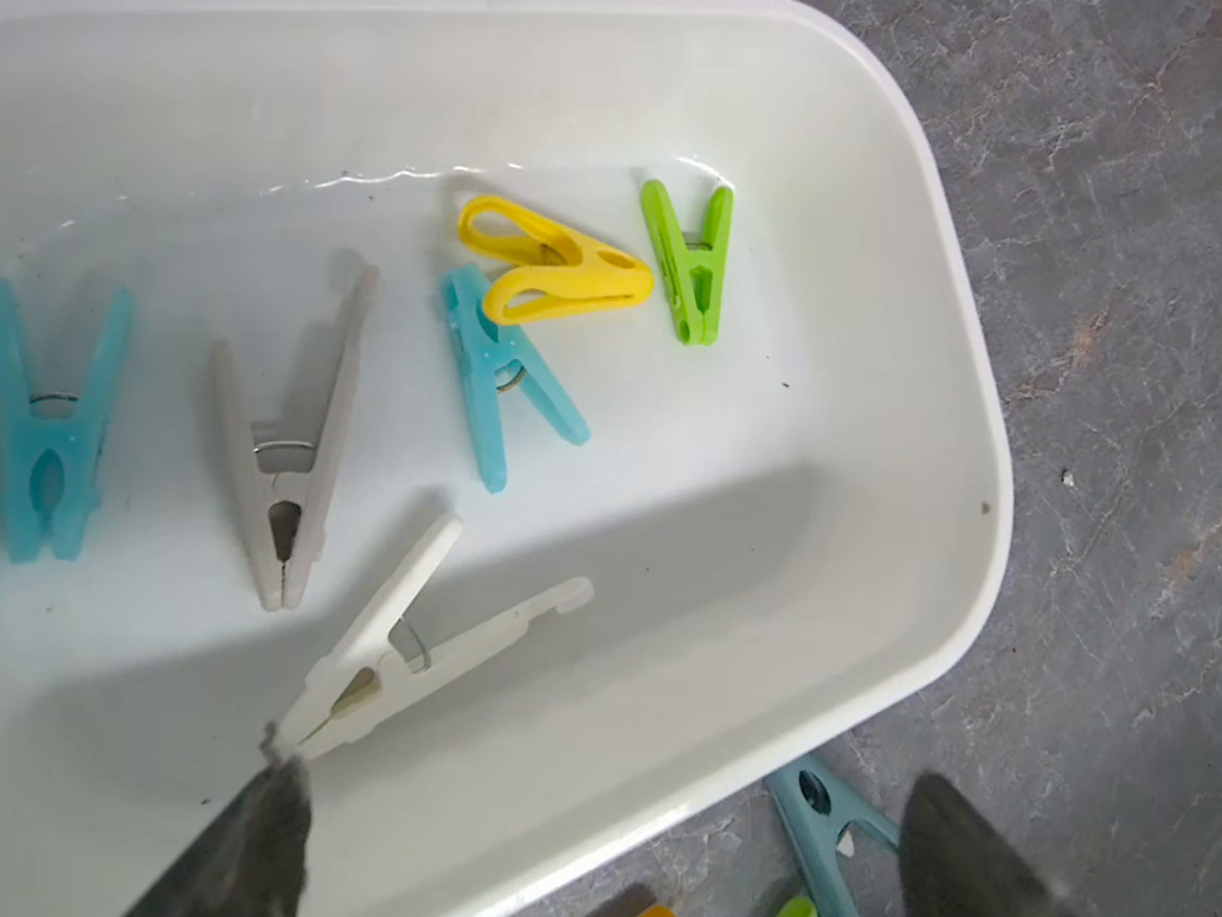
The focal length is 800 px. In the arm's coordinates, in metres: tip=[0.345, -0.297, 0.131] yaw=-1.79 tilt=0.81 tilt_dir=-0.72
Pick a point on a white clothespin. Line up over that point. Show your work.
White clothespin: at (367, 684)
Spot straight below the gripper: (395, 677)
Gap right in the image ≈ -0.005 m
Gap up in the image ≈ -0.002 m
Image right, in the arm's axes = (cos(yaw), sin(yaw)) = (cos(-1.79), sin(-1.79)) = (-0.217, -0.976)
Image up, in the arm's axes = (-sin(yaw), cos(yaw)) = (0.976, -0.217)
Move = gap right · image right + gap up · image up = -0.005 · (-0.217, -0.976) + (-0.002) · (0.976, -0.217) = (-0.001, 0.005) m
New position = tip + move = (0.345, -0.297) + (-0.001, 0.005) = (0.344, -0.292) m
Distance to move = √((-0.001)² + 0.005²) = 0.005 m
Already lined up (within 0.02 m)? 0.005 < 0.02, so yes
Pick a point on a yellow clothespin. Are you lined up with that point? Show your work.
Yellow clothespin: at (580, 275)
Spot straight below the gripper: (395, 677)
Gap right in the image ≈ 0.041 m
Gap up in the image ≈ 0.094 m
Image right, in the arm's axes = (cos(yaw), sin(yaw)) = (cos(-1.79), sin(-1.79)) = (-0.217, -0.976)
Image up, in the arm's axes = (-sin(yaw), cos(yaw)) = (0.976, -0.217)
Move = gap right · image right + gap up · image up = 0.041 · (-0.217, -0.976) + 0.094 · (0.976, -0.217) = (0.083, -0.060) m
New position = tip + move = (0.345, -0.297) + (0.083, -0.060) = (0.428, -0.357) m
Distance to move = √(0.083² + (-0.060)²) = 0.102 m
Lined up (within 0.02 m)? 0.102 ≥ 0.02, so no
